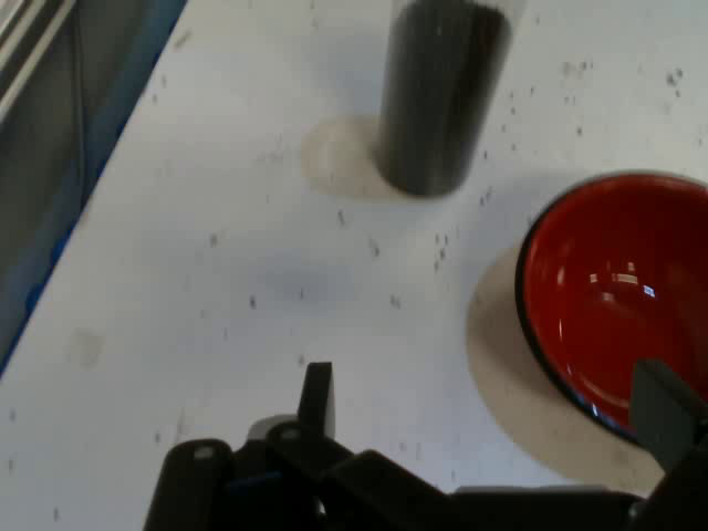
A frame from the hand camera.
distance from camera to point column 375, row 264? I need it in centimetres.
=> 41.4 centimetres
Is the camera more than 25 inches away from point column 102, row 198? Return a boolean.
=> false
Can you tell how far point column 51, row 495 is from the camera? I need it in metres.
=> 0.347 metres
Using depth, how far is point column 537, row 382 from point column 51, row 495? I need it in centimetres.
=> 26.7 centimetres
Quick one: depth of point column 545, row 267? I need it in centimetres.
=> 38.1 centimetres
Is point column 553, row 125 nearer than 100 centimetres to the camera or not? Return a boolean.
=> true
